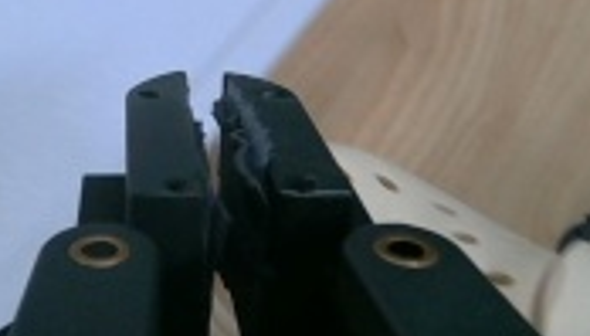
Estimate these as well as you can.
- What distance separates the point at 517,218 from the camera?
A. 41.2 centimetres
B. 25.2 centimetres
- A. 41.2 centimetres
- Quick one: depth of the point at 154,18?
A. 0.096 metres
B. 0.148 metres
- B. 0.148 metres
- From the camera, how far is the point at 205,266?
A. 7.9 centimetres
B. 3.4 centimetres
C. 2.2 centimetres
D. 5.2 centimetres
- A. 7.9 centimetres
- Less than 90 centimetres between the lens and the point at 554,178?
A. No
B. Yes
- B. Yes
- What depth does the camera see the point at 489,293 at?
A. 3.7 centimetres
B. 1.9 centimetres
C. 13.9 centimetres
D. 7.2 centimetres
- D. 7.2 centimetres
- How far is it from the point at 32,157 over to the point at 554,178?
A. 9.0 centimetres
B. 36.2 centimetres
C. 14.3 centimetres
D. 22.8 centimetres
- B. 36.2 centimetres
